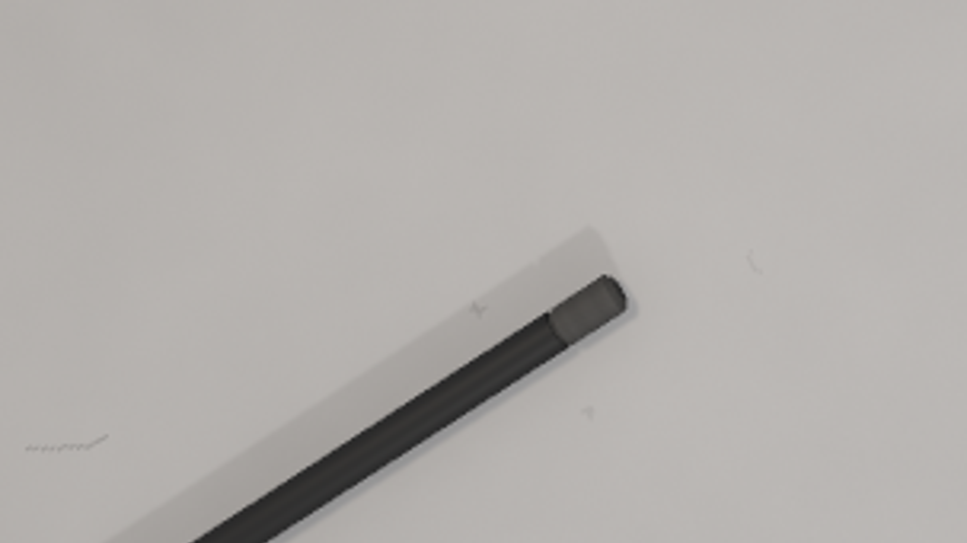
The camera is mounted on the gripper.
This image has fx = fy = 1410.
How far are the fingers' ends from the pen seen at column 339, row 471? -> 12.6cm
How much farther forward along the approach axis is the spot at pixel column 17, row 33 than the fingertips? -> 15.5cm
Which way is the spot at pixel column 17, row 33 from the fingertips, left or right, and how far? -> 11.4cm left
